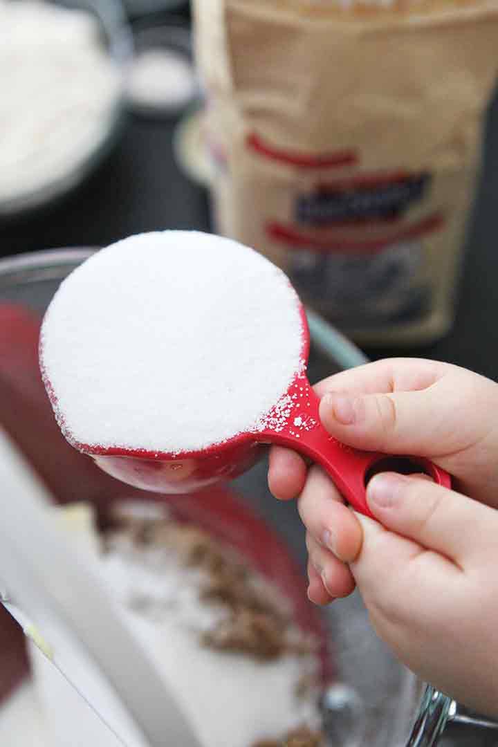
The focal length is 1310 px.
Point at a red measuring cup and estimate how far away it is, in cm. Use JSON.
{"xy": [247, 449], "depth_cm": 45.2}
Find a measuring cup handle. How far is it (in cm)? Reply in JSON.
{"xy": [344, 456], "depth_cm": 43.5}
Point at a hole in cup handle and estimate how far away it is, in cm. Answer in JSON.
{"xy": [409, 468], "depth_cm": 45.1}
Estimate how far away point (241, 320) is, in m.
0.459
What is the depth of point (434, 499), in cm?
41.2
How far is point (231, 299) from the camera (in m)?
0.461
